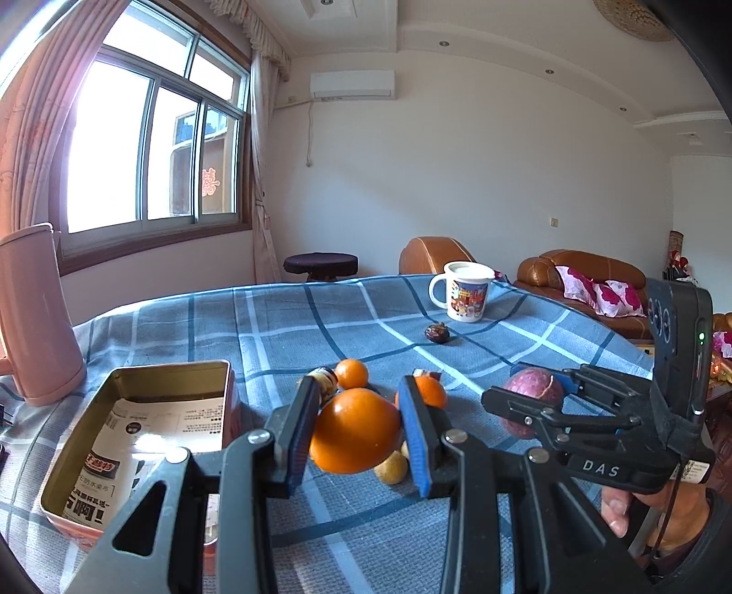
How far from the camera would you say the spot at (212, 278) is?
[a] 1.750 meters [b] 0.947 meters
[a]
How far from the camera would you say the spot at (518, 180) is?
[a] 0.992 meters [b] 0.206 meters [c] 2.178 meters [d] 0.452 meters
[c]
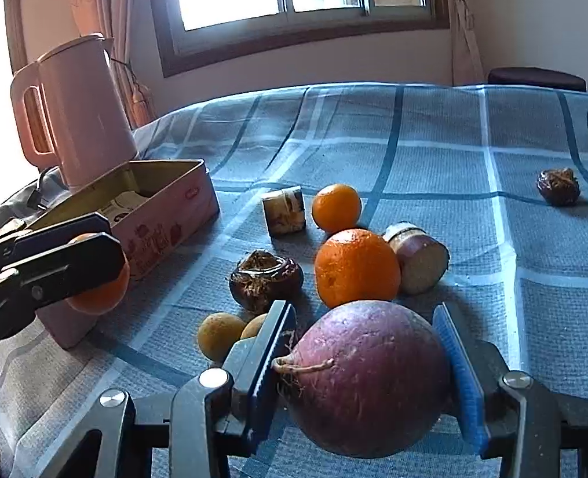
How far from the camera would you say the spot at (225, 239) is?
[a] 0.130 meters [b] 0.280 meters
[b]
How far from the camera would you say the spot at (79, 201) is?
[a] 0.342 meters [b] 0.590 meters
[a]
